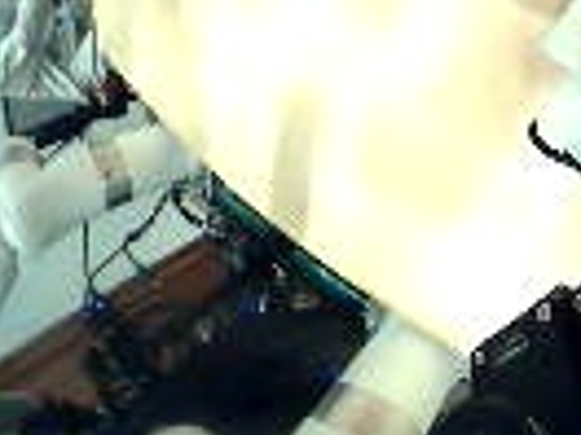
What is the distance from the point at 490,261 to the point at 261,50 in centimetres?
26.4

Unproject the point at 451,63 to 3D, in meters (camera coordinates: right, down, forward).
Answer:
(0.092, -0.092, 0.169)

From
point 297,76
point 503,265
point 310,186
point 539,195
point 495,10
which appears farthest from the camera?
point 310,186

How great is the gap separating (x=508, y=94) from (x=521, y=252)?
115 mm

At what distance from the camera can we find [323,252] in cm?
35.8

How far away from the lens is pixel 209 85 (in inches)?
14.86

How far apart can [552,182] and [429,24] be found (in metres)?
0.128

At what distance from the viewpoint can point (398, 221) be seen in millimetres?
263

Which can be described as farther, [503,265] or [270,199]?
[270,199]

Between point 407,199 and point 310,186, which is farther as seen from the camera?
point 310,186

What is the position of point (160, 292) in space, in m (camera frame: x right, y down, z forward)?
(-0.655, 0.379, 1.744)

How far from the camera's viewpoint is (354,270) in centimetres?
33.6

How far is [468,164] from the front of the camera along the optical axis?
193mm

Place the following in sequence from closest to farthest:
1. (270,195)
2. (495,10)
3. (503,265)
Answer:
(495,10) < (503,265) < (270,195)

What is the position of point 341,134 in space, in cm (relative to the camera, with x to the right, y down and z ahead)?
(3.8, -6.6, 26.2)

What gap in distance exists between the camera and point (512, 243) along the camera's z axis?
19.7cm

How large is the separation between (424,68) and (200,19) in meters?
0.275

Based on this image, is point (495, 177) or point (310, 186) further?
point (310, 186)

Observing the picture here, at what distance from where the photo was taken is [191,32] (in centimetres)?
36.5

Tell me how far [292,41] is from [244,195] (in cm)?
20.6

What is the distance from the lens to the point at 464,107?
17.6 centimetres

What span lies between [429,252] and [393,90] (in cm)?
13.4

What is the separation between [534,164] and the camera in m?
0.159
